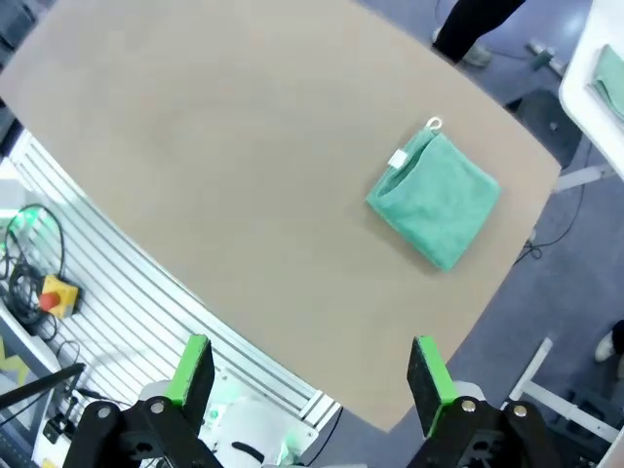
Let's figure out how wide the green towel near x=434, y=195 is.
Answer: 18.5 centimetres
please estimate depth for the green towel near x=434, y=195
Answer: 52.6 centimetres
